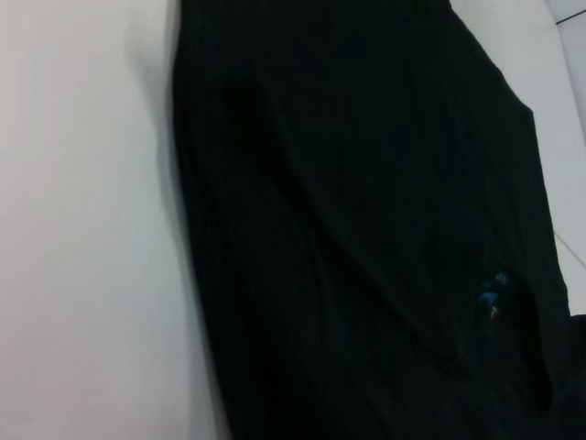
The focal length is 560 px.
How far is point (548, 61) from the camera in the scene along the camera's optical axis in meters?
0.877

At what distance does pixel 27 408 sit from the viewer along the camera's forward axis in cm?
13.7

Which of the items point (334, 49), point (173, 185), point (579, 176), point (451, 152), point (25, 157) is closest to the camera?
point (25, 157)

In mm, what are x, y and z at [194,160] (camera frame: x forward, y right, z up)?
(204, -34, 23)

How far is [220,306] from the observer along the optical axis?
196 mm

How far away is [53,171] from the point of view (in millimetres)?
159

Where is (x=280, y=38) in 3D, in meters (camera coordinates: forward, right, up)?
(0.273, -0.003, 0.090)

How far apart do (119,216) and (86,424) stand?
6.0 centimetres

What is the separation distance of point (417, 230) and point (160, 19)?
193 millimetres

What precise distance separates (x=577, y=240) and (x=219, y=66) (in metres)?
0.616

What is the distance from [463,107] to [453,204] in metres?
0.120

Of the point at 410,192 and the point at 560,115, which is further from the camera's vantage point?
the point at 560,115

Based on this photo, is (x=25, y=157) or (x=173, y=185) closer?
(x=25, y=157)

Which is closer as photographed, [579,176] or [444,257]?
[444,257]

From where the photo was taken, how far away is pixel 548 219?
57.2cm

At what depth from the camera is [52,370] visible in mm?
144

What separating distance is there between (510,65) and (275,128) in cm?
51.8

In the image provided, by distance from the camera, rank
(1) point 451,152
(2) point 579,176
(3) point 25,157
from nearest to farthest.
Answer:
(3) point 25,157 → (1) point 451,152 → (2) point 579,176

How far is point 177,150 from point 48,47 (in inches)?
2.04

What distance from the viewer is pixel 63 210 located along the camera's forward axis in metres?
0.158

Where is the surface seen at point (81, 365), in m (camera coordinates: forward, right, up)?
(0.150, -0.055, -0.038)

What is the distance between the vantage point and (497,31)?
0.652 meters

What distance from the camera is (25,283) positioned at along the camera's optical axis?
14.4 centimetres
